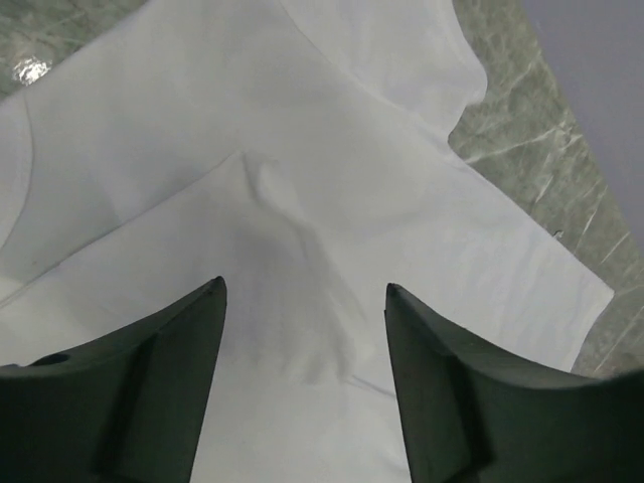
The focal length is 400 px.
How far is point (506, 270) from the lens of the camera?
1.249 ft

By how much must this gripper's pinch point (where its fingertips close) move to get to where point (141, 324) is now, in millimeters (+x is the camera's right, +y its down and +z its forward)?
(-40, 3, -49)

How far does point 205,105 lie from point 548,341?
43.9 cm

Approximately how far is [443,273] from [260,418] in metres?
0.188

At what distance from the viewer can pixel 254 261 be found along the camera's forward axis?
25.4cm

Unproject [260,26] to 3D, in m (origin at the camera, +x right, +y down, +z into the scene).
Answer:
(-0.035, -0.125, 0.225)

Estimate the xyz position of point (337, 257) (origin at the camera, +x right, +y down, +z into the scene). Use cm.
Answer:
(1.2, 0.9, 28.3)

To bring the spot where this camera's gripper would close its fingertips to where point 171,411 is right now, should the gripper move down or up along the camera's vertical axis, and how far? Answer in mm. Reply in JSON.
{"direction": "down", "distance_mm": 24}

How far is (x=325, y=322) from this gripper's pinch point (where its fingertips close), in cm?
14.7

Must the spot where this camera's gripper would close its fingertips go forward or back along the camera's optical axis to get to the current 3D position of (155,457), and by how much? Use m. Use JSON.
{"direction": "back", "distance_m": 0.060}

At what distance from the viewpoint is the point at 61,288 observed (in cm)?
20.5

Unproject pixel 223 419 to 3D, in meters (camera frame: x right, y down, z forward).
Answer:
(-0.066, 0.119, 0.266)

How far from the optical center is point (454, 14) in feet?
0.946

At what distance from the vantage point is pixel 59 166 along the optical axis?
193mm

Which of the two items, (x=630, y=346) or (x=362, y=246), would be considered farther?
(x=630, y=346)

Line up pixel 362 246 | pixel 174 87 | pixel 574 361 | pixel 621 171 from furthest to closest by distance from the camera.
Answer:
pixel 574 361, pixel 621 171, pixel 362 246, pixel 174 87

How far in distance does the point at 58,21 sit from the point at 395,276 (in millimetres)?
259

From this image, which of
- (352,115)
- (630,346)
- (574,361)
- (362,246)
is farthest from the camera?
(630,346)

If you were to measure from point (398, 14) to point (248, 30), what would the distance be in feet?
0.361

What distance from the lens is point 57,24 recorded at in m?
0.182

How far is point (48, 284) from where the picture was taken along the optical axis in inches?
7.93

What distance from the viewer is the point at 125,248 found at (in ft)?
0.706

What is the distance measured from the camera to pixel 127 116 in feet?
0.666

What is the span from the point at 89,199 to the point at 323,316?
16.7cm

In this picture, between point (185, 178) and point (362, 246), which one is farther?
point (362, 246)

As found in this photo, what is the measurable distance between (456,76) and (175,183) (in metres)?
0.224
